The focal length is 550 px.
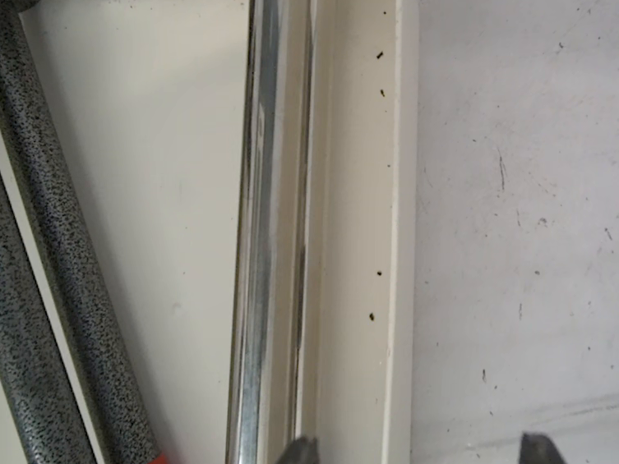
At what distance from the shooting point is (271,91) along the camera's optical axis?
212 mm

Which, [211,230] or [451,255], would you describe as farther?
[211,230]

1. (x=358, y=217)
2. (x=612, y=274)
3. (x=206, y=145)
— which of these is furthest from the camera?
(x=206, y=145)

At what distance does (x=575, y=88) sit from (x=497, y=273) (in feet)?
0.280

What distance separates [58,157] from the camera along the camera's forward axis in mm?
293

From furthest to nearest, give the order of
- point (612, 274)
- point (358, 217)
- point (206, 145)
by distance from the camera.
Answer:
1. point (206, 145)
2. point (358, 217)
3. point (612, 274)

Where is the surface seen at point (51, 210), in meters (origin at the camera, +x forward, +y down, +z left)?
(0.284, -0.012, 0.114)

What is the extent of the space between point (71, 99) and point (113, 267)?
8.5 cm

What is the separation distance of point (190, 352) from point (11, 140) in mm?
122

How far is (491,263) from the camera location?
0.797ft

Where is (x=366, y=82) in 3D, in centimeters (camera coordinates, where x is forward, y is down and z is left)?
(25.7, -6.7, -2.8)

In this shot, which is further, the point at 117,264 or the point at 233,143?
the point at 117,264

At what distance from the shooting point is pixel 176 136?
29.1 centimetres

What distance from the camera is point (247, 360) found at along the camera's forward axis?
0.222m

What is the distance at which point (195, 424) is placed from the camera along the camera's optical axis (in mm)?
295

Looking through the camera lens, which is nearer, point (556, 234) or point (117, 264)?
point (556, 234)

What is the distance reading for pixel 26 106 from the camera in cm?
28.4

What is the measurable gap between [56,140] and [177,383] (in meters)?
0.124

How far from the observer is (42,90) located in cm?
31.9

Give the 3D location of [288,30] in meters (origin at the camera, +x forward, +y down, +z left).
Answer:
(0.209, -0.072, 0.007)

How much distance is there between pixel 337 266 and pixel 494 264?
0.240 ft

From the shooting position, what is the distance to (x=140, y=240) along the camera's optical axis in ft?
0.987

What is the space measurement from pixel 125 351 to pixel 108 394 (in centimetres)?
1.9
